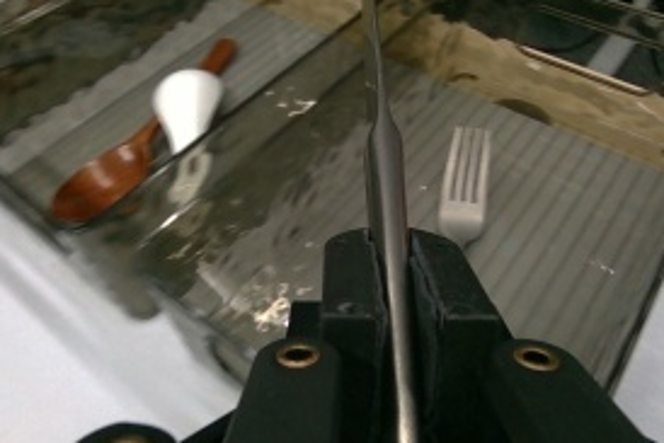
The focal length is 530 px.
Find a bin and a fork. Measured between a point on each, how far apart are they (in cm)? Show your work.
Bin: pixel (611, 32), depth ≈ 28.3 cm
Fork: pixel (464, 180), depth ≈ 29.0 cm
Difference across the image ≈ 11.2 cm
Depth difference = 29.0 − 28.3 = 0.7 cm
Straight-line distance = √(difference across the image² + depth difference²) = √(11.2² + 0.7²) = 11.2 cm
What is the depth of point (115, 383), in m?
0.240
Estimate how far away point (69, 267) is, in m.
0.278
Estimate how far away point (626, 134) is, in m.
0.308
